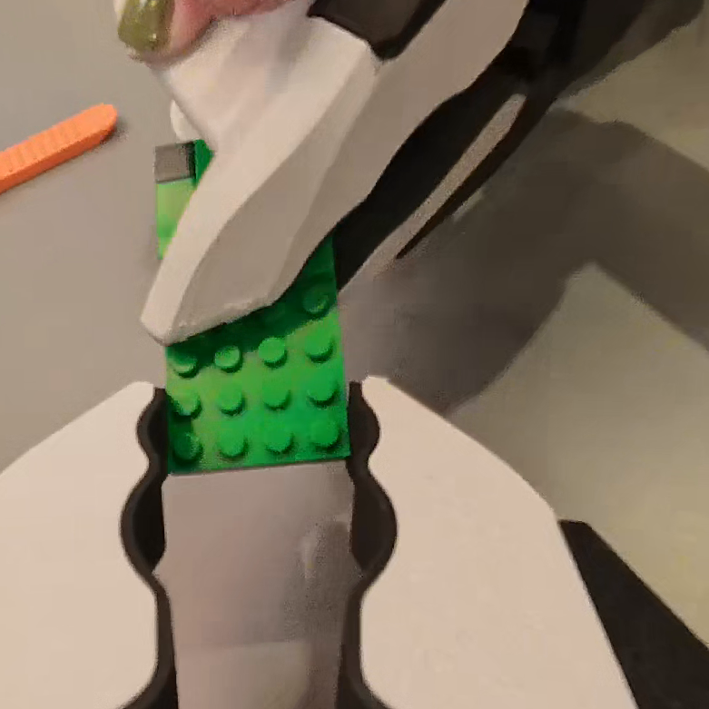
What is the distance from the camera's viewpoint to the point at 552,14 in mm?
160

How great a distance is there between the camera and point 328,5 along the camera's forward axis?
11.2cm

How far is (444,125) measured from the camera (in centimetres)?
15.1

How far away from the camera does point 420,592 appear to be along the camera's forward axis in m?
0.082

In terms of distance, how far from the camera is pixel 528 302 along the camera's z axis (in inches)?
7.91

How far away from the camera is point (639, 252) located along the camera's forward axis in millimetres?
207

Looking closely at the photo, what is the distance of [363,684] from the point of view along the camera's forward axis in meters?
0.070
